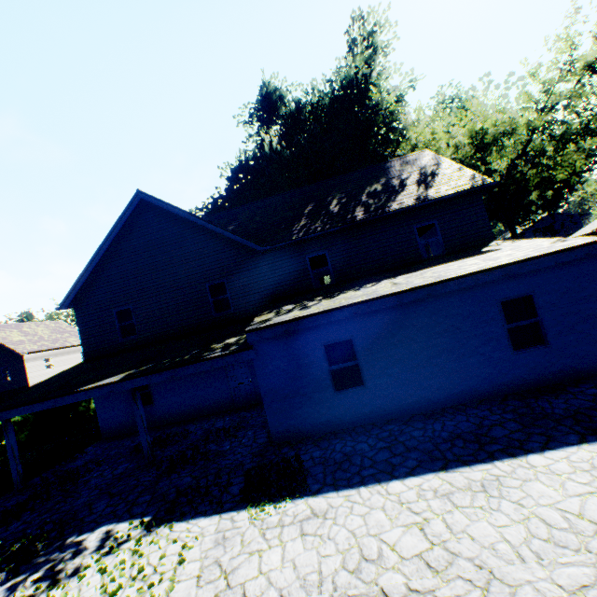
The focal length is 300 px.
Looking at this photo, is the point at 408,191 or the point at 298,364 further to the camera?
the point at 408,191

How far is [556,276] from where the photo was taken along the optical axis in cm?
807

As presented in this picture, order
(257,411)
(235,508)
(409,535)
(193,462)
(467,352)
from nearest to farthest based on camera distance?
(409,535) < (235,508) < (467,352) < (193,462) < (257,411)

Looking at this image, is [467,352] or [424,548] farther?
[467,352]

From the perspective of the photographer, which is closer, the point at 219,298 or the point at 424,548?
the point at 424,548

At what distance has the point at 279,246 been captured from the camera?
1367 cm

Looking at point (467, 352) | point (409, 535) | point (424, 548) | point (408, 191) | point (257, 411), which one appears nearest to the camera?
point (424, 548)

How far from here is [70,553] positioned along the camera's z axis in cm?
605

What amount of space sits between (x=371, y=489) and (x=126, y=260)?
14746 millimetres

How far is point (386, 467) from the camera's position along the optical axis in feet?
20.3

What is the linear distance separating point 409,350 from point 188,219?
11.8m

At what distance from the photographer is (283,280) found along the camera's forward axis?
551 inches

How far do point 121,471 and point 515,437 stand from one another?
36.9ft

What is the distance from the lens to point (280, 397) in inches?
349

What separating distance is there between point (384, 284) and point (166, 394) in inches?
456

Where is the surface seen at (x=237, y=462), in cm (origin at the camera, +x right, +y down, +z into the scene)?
(-169, 454, 827)

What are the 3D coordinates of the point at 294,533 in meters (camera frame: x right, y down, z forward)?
(-0.07, 3.93, 5.00)

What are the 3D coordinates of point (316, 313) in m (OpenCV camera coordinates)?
(0.53, 0.45, 8.69)

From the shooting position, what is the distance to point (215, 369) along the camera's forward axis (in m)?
14.3

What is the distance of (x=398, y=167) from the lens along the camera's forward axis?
1725 cm

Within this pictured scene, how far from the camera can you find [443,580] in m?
3.59

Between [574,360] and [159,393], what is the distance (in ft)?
52.1

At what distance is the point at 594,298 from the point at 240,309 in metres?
12.4
